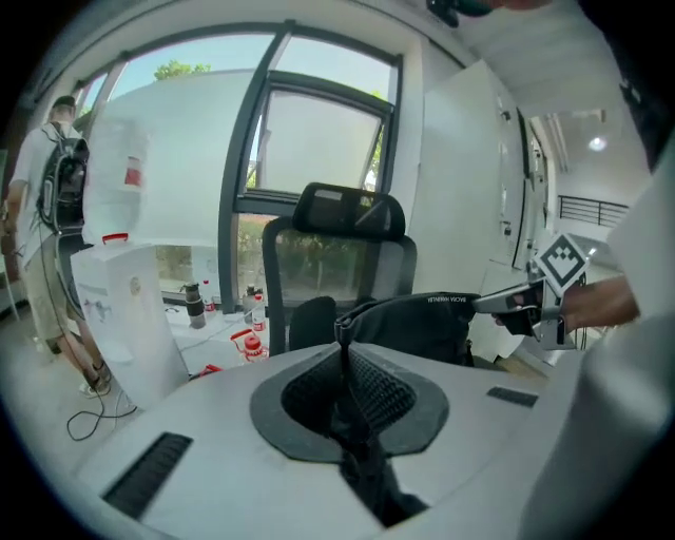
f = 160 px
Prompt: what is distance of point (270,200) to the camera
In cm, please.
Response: 79.2 centimeters from the camera.

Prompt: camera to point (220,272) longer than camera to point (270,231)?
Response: Yes

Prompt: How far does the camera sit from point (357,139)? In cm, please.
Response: Somewhere near 93.9 centimeters.

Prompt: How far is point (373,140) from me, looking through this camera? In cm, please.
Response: Roughly 96.0 centimeters.

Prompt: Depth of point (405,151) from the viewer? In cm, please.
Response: Its depth is about 78.3 centimeters.

